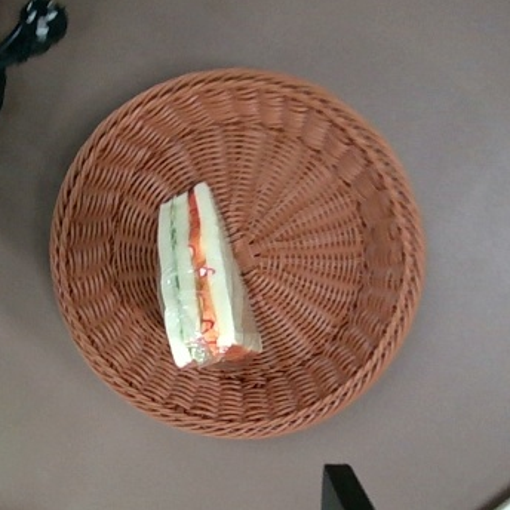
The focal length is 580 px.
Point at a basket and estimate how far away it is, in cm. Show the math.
Location: (344, 174)
Edge pixels: (87, 138), (384, 367)
Apparent size = sqrt((384 - 87)**2 + (367 - 138)**2) = 375 px
Real size ~ 29.2 cm
Distance from the camera = focal length * real size / apparent size = 580 * 29.2 / 375 = 45.2 cm
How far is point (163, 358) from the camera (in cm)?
51.3
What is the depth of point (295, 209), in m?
0.474
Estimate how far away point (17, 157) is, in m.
0.507
